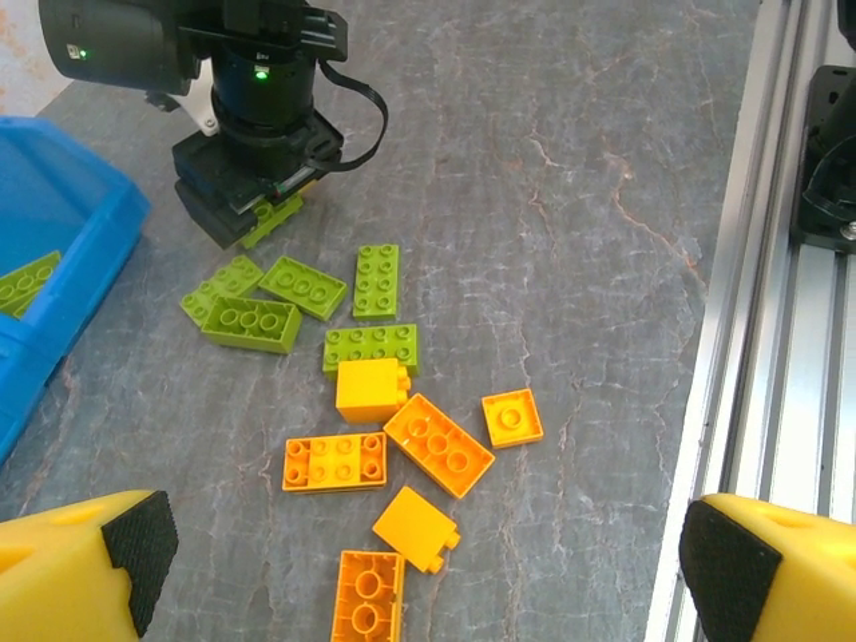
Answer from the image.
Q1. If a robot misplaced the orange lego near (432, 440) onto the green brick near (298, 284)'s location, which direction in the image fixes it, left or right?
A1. Right.

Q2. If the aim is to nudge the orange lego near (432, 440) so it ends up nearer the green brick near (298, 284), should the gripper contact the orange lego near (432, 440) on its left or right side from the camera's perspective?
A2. Right.

